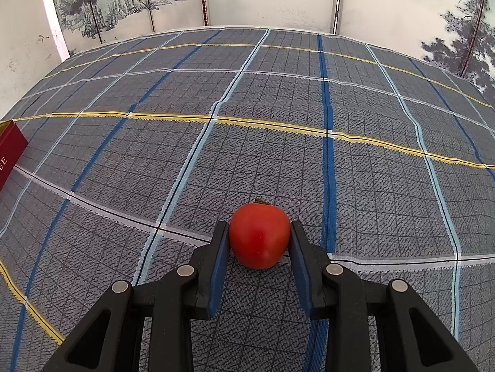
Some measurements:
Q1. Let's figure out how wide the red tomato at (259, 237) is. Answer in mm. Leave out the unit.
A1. 30

